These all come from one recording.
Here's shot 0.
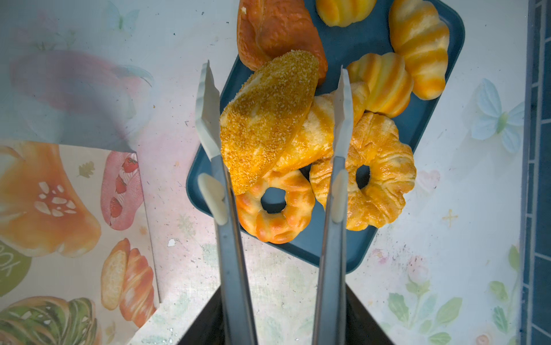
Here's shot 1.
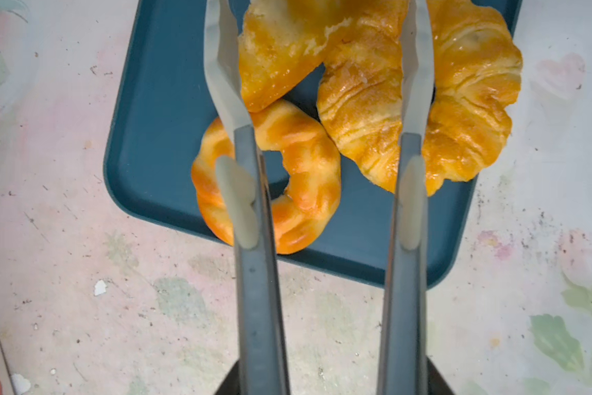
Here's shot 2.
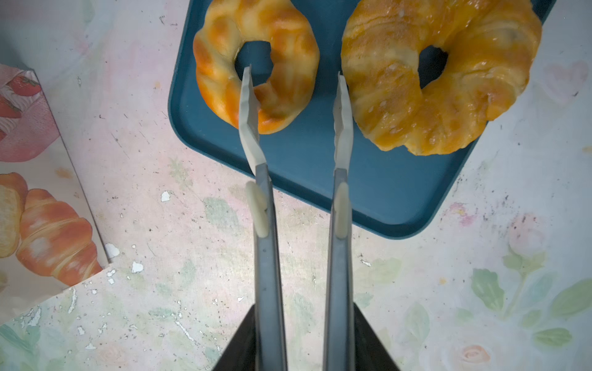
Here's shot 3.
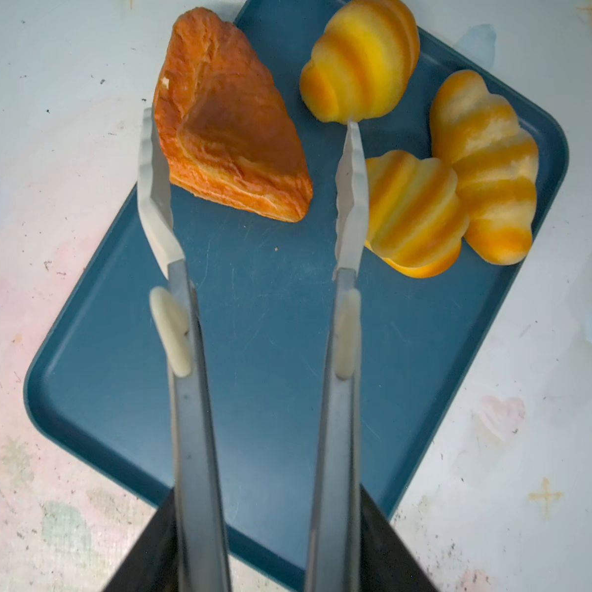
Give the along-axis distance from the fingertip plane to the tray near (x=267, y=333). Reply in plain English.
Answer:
Looks like 15.1 centimeters.
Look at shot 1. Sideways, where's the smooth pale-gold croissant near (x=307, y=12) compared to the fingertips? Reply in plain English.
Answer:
Estimate: 0.9 centimeters to the left.
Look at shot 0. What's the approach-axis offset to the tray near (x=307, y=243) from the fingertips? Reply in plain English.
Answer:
Close to 15.6 centimeters.
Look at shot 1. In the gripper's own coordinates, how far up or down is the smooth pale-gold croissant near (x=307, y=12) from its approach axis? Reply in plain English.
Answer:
Approximately 7.6 centimeters up.
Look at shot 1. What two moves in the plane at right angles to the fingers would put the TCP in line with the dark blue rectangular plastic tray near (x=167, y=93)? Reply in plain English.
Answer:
Slide 12.0 centimeters to the left and 2.0 centimeters up.
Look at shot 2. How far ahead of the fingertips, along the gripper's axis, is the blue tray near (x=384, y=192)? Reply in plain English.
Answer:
Approximately 12.2 centimeters.
